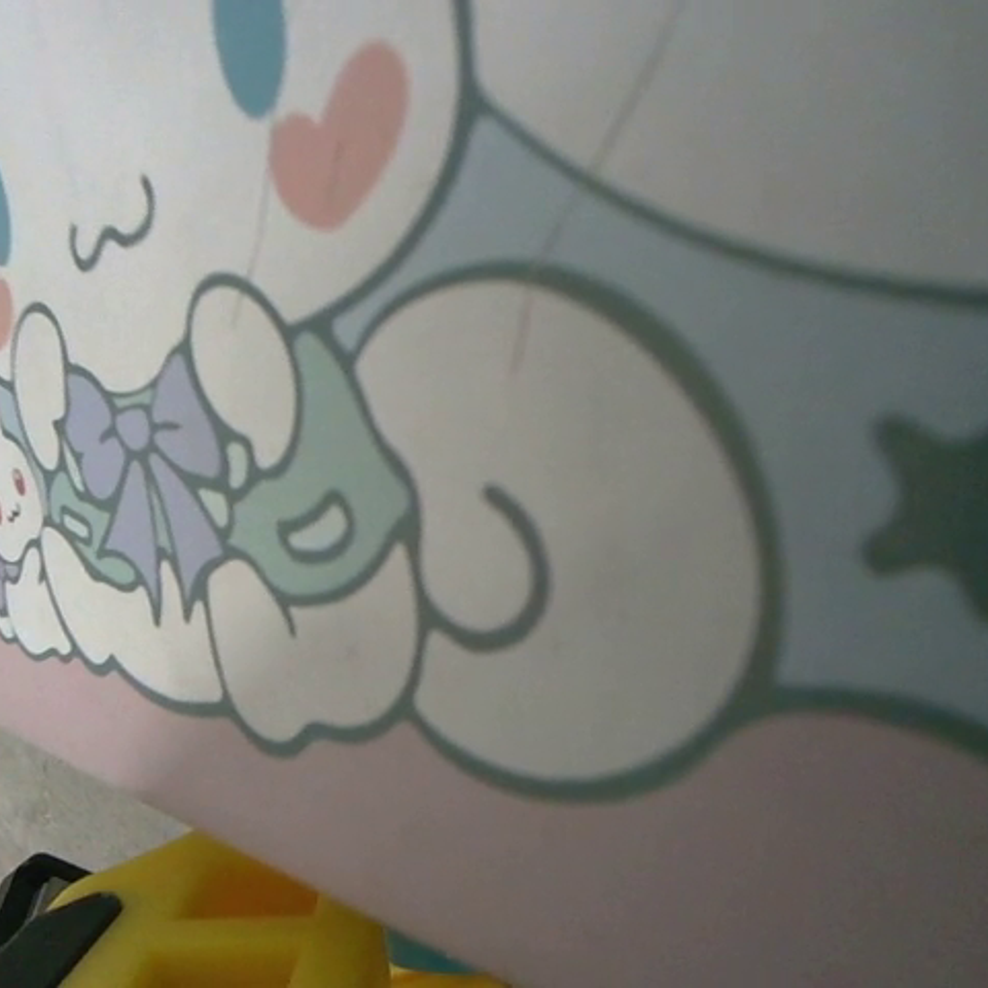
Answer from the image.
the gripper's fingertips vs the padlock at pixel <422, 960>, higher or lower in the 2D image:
higher
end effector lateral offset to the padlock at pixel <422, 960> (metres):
left by 0.004
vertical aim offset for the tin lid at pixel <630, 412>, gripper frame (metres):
up by 0.058
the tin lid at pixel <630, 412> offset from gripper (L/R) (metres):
right by 0.008
